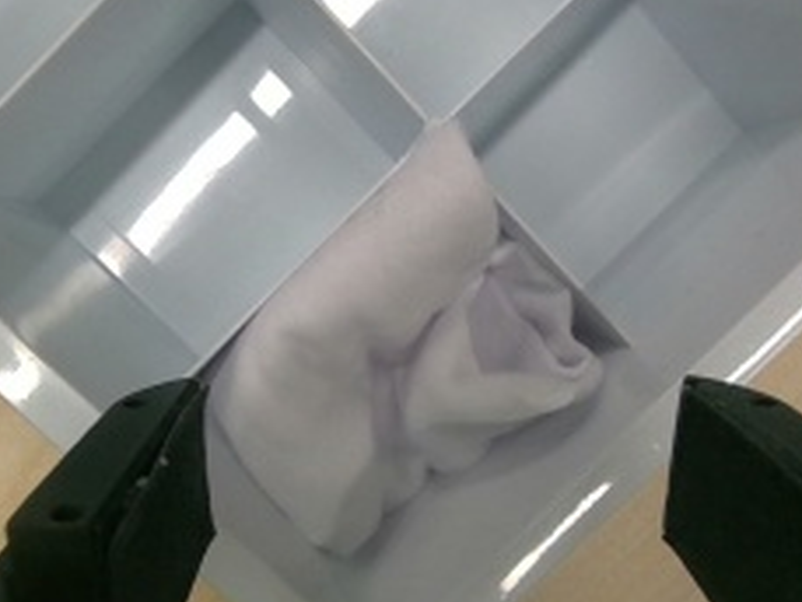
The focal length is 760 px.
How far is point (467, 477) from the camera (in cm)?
16.2
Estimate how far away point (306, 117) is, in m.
0.197
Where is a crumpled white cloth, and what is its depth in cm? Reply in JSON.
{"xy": [393, 372], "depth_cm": 15.5}
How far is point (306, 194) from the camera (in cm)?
20.0
